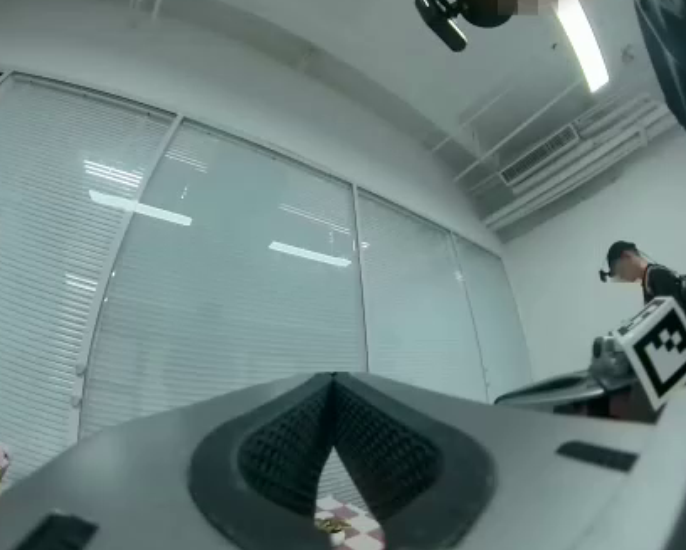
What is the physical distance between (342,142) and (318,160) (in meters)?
0.405

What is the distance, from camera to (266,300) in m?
1.022

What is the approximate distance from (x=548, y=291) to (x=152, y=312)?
126.36 inches

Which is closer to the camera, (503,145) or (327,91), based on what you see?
(327,91)

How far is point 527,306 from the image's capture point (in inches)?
95.94

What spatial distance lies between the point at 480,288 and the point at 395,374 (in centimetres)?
135.1

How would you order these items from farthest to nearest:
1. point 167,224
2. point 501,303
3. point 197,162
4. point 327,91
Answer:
1. point 501,303
2. point 327,91
3. point 197,162
4. point 167,224

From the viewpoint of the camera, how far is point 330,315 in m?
1.171

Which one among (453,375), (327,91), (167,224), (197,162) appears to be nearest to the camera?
(167,224)

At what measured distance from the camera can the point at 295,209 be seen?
1292 mm

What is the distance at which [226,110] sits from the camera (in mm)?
1273

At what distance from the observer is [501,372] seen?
1842 mm

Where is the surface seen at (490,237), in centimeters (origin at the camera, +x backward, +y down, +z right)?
(-276.5, -40.6, 174.4)

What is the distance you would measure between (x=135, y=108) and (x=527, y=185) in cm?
353.5

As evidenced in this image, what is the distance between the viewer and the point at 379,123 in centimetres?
234.6

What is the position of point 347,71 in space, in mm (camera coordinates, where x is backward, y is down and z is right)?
(-1910, -1875, 62)

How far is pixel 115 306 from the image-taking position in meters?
0.675

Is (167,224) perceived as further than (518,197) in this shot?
No

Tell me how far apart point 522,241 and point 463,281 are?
1.407 m

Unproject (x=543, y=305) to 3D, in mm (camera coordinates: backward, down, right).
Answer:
(-2297, 360, 2092)

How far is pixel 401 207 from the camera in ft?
6.114

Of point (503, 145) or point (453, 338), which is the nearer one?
point (453, 338)

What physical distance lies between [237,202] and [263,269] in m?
0.360
